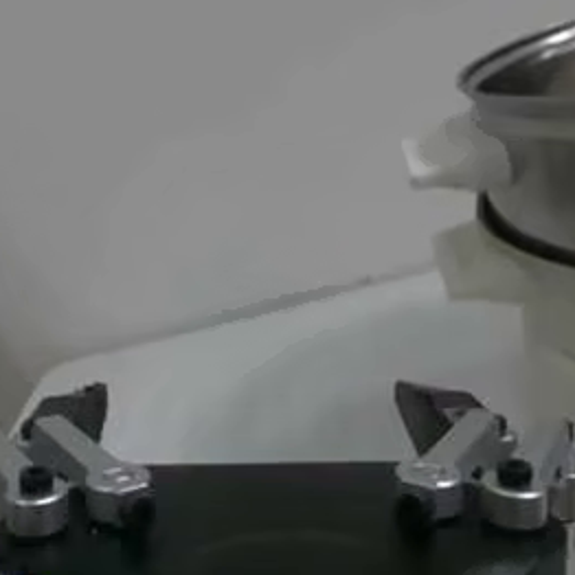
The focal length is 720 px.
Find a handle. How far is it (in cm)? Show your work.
Pixel: (455, 156)
Edge pixels: (409, 169), (500, 144)
Apparent size = √((500 − 409)² + (169 − 144)²) = 94 px
Real size ≈ 4.2 cm
Depth = focal length × real size / apparent size = 720 × 4.2 / 94 = 32.2 cm
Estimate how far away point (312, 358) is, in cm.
61.1
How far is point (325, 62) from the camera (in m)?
0.660
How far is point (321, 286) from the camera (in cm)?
72.8
